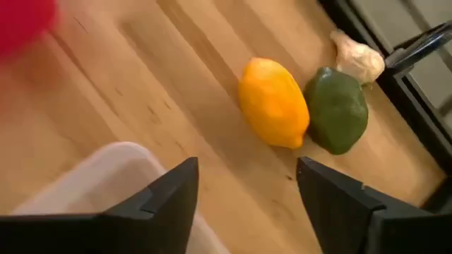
**Question:** From the camera's perspective, if the gripper moves sideways to knock the white garlic bulb aside, is the gripper side farthest from the white garlic bulb its left or right?
**Answer:** left

**Question:** Which direction of camera yaw, right or left, would bring the white garlic bulb closer to the middle of the image?
**Answer:** right

